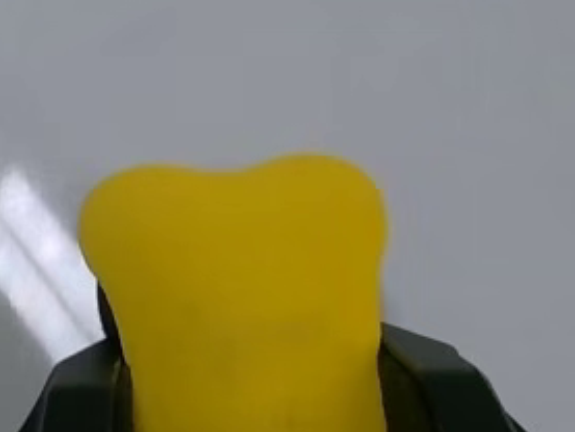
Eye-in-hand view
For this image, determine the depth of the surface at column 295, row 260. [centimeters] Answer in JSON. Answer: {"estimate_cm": 9.7}
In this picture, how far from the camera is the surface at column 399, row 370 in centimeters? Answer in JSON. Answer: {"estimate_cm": 8.7}
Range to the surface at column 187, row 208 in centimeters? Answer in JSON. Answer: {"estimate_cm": 9.9}
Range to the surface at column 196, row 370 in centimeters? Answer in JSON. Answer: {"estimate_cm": 8.8}
